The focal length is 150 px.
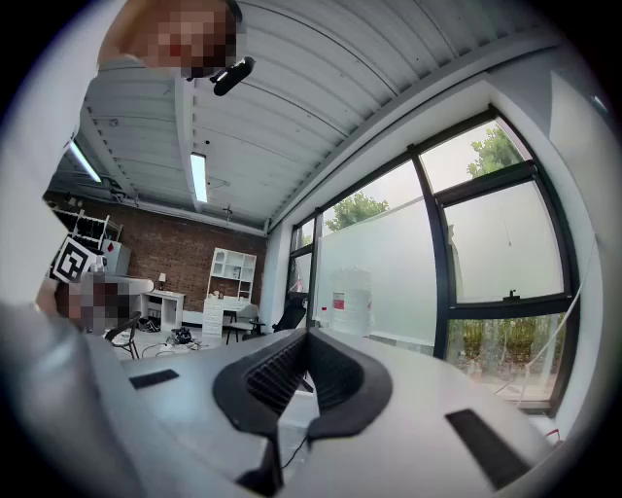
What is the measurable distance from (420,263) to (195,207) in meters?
4.283

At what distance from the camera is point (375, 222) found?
1.516 metres

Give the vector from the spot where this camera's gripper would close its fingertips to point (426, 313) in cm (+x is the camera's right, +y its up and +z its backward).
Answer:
(87.6, -40.8, -79.4)

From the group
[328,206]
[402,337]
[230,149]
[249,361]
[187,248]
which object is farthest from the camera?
[187,248]

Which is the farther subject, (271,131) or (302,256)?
(302,256)

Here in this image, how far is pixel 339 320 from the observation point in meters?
0.824

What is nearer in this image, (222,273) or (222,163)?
(222,163)

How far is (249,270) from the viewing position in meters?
3.491

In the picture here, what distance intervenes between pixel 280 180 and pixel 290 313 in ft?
7.092

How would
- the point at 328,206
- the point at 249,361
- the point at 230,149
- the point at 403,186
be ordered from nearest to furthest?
the point at 249,361
the point at 403,186
the point at 230,149
the point at 328,206

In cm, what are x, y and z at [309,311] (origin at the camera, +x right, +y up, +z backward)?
(-3.2, -86.9, -207.7)

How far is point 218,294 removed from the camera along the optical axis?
9.858 feet

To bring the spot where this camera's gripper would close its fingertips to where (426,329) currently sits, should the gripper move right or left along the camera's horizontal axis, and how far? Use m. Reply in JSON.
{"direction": "right", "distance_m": 0.868}

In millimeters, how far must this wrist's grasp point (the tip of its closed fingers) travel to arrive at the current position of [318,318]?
2093

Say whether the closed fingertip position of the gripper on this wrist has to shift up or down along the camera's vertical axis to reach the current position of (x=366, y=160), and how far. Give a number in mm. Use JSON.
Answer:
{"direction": "up", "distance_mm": 1103}

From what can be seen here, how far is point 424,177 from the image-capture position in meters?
1.020

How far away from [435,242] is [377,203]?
0.815 metres

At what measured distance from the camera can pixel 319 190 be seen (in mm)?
2068

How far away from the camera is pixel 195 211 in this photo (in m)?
3.097

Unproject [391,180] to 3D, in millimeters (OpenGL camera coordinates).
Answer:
(876, 800, -1405)

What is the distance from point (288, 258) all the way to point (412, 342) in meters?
2.627

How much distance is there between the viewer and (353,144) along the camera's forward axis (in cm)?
137.0

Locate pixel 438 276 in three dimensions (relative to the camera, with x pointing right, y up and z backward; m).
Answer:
(0.896, -0.168, -0.838)

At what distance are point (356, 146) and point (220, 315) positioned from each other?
3641 millimetres

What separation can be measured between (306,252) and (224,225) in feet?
7.423

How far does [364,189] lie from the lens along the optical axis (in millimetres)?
1742

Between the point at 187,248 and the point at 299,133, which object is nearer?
the point at 299,133
